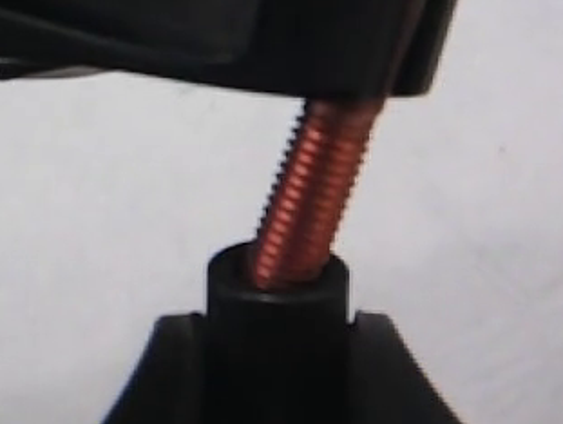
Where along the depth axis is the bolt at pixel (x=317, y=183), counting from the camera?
Roughly 10.2 centimetres from the viewpoint.

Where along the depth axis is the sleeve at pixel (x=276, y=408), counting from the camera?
Roughly 10.6 centimetres from the viewpoint.

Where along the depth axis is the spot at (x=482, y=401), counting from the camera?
Roughly 40.7 centimetres from the viewpoint.

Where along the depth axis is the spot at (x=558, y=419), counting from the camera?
Roughly 39.7 centimetres from the viewpoint.

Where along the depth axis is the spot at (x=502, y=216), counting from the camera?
Roughly 45.3 centimetres from the viewpoint.

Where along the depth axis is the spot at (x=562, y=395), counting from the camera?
Roughly 40.1 centimetres from the viewpoint.

